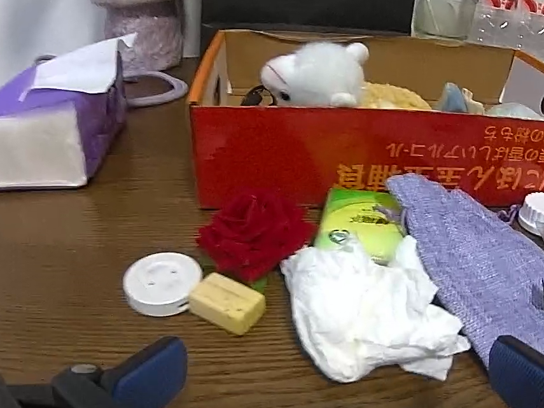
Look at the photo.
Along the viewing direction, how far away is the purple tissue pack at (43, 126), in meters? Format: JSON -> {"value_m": 0.279}
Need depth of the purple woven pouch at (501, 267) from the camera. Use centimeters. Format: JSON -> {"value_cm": 25.1}
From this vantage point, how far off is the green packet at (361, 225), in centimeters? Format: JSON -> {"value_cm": 26.1}
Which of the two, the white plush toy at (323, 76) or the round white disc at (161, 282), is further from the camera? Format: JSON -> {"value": "white plush toy"}
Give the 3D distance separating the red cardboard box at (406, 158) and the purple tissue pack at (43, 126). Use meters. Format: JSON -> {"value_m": 0.248}
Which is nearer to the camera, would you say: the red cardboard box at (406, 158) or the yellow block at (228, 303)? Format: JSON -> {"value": "yellow block"}
